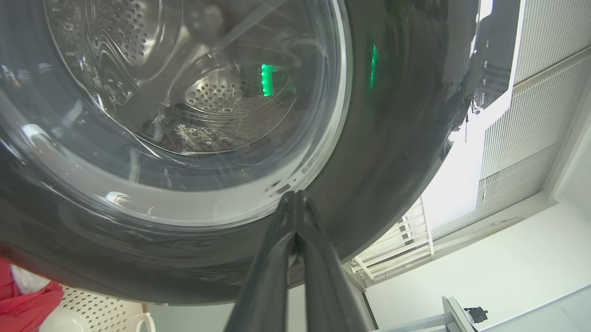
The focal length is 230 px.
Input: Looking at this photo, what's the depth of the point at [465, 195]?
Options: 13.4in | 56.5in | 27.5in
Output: 56.5in
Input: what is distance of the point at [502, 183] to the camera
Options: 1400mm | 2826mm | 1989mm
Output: 1400mm
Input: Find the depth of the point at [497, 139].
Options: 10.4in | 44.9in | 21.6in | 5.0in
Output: 44.9in
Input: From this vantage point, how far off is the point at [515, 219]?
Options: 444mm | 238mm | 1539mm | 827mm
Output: 1539mm
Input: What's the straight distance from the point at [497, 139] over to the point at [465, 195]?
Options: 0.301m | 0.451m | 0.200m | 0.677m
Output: 0.451m
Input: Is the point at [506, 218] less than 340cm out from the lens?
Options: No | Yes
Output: Yes
